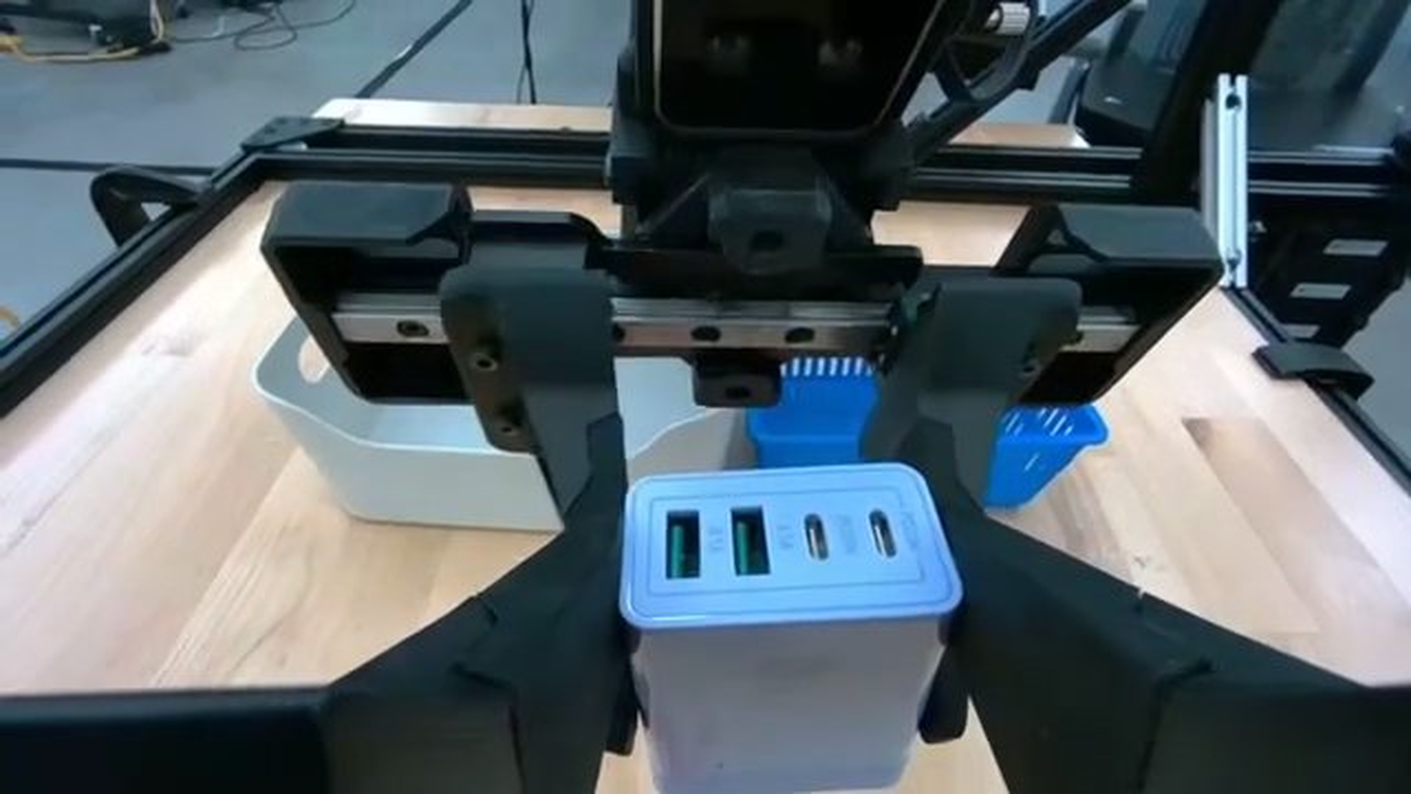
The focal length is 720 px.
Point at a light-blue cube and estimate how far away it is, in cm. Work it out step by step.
Pixel: (792, 561)
Opposite edges: (630, 638), (945, 622)
Apparent size = √((945 - 630)² + (638 - 622)²) = 315 px
Real size ≈ 4.0 cm
Depth = focal length · real size / apparent size = 720 · 4.0 / 315 = 9.1 cm
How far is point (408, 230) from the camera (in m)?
0.123
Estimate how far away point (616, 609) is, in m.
0.091
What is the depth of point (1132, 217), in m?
0.137
